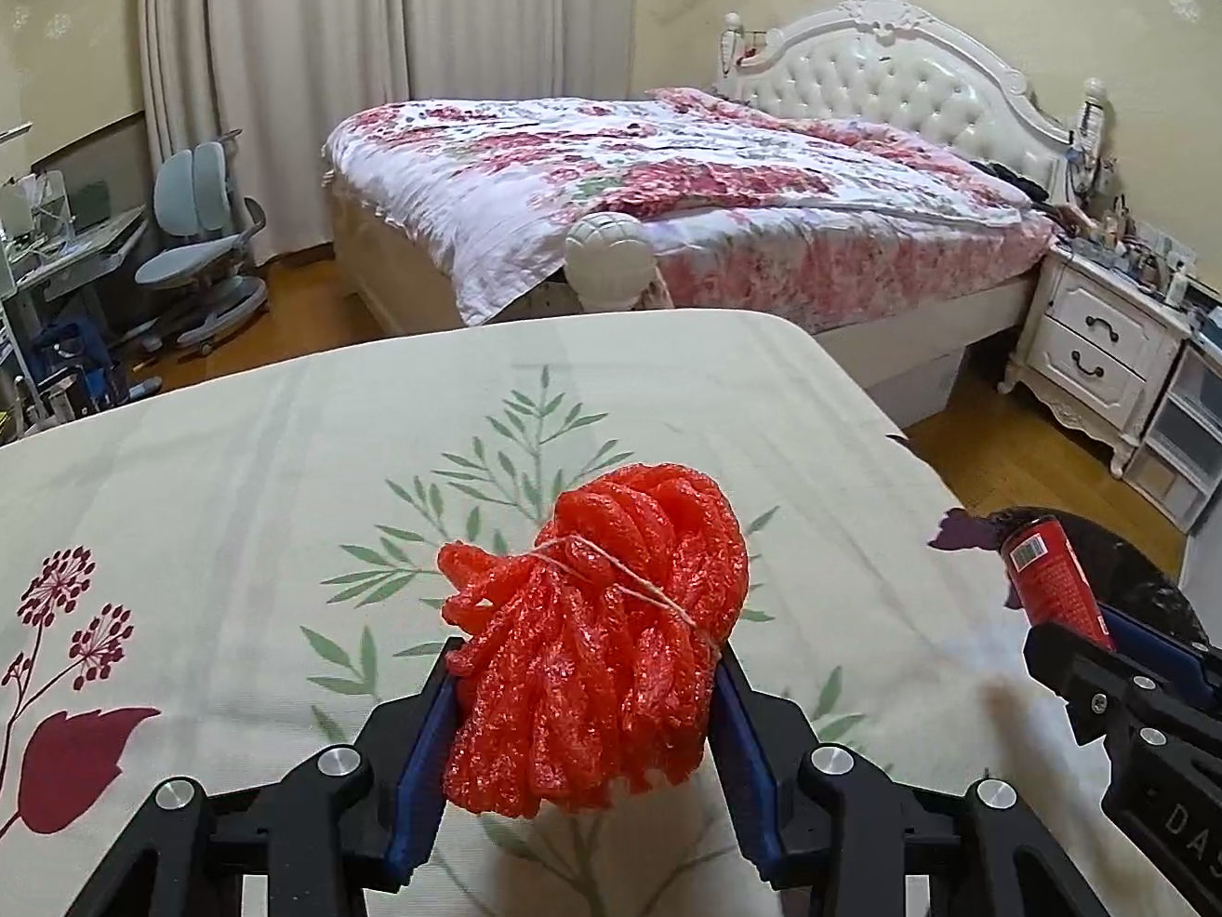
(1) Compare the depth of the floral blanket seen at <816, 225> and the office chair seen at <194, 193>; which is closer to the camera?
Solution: the floral blanket
